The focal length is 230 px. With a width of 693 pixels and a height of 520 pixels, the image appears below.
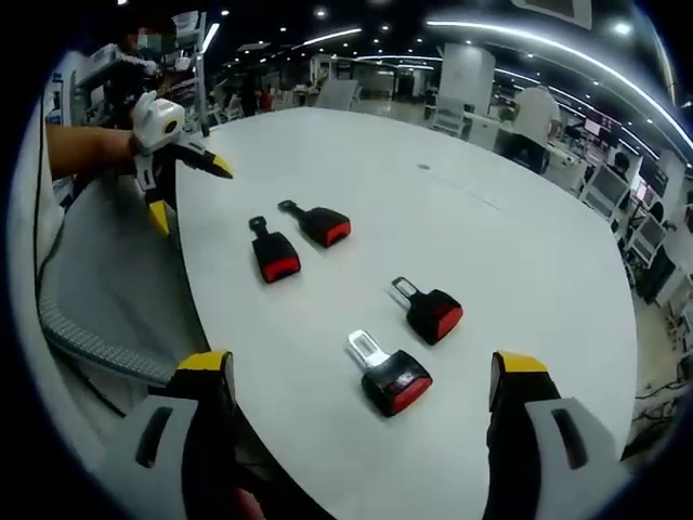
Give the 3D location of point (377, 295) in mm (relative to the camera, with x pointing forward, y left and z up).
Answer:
(283, -30, -44)

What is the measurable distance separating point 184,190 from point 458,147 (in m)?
1.098

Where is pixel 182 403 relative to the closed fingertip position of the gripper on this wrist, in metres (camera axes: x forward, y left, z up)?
(-0.070, 0.068, 0.008)

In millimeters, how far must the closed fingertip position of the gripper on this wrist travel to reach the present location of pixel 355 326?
124

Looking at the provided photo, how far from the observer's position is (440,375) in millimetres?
206

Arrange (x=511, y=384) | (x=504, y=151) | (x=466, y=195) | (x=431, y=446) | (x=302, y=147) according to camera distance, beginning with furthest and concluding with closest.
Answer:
(x=504, y=151) → (x=302, y=147) → (x=466, y=195) → (x=431, y=446) → (x=511, y=384)

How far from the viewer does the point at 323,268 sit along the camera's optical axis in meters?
0.313

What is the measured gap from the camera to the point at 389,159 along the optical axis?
0.663 m

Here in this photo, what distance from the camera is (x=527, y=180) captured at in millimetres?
757

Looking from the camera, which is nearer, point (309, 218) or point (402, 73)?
point (309, 218)

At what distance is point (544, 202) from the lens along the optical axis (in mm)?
613

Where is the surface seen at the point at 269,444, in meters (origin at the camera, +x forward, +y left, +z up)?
(0.145, 0.075, -0.165)

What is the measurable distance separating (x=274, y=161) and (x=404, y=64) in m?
5.296

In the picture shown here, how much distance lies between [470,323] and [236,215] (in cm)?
43.9

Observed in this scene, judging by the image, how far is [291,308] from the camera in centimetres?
26.1

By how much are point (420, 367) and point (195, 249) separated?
14.86 inches

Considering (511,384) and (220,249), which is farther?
(220,249)

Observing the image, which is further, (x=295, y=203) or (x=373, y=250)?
(x=295, y=203)

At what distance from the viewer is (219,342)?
0.216m

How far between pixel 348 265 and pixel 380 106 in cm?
500.7

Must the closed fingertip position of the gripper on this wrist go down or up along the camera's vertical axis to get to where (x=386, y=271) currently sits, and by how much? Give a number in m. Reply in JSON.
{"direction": "up", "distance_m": 0.046}

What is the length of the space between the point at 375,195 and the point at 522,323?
37.6cm

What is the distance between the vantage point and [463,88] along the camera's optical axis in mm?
3127

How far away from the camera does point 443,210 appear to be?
0.457 metres

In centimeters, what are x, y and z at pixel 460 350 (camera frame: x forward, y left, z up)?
(22.7, -12.2, -10.3)

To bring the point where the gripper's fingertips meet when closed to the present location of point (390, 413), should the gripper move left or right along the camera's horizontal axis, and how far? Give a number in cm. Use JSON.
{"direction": "right", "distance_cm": 2.9}

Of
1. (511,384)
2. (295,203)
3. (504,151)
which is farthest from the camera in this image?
(504,151)
